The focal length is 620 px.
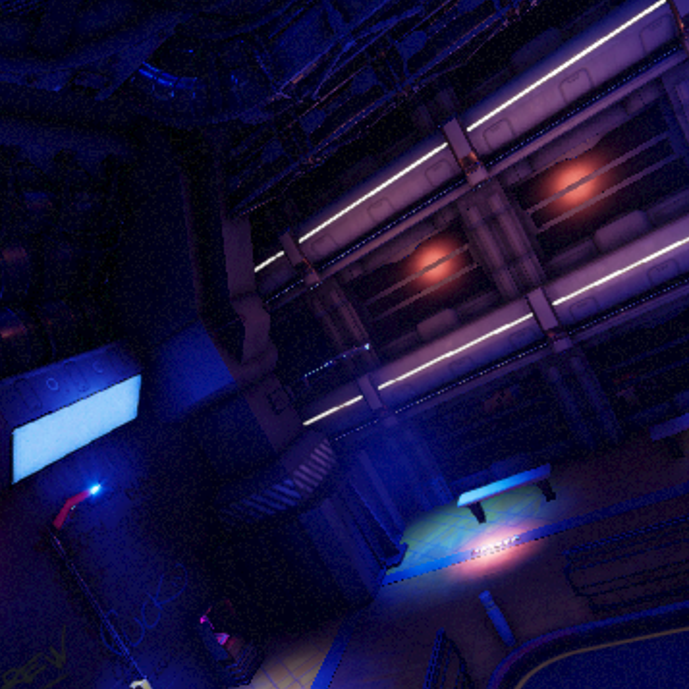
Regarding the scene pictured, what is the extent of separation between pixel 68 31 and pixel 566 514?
1341 cm

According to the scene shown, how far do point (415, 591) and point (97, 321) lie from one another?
1039 centimetres

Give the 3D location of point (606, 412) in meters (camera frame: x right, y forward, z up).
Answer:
(6.97, 17.12, -1.93)

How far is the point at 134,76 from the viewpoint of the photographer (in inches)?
420

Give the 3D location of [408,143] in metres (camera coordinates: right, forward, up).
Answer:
(1.60, 17.40, 5.16)

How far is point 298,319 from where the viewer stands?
1957 cm

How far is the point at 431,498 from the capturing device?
19.0m

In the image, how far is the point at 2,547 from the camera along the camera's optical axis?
11.3 metres

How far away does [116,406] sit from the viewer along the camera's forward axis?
1514 cm

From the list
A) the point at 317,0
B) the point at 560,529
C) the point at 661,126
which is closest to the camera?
the point at 317,0

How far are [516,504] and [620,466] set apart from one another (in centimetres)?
266

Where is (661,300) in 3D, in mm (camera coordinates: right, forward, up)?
(7484, 15741, 918)

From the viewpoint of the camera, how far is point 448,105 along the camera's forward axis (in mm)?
16561

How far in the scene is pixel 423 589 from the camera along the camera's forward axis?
14.2m

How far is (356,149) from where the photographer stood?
1803cm

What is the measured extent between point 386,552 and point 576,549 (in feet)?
23.6

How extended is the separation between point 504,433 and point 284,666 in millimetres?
9091

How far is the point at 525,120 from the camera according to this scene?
51.3 ft

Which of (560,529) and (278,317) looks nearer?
(560,529)

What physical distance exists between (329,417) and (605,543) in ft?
31.6

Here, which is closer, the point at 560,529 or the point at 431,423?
the point at 560,529

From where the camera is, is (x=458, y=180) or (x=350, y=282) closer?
(x=458, y=180)

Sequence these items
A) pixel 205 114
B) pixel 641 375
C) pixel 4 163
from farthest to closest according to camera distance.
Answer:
pixel 641 375
pixel 4 163
pixel 205 114
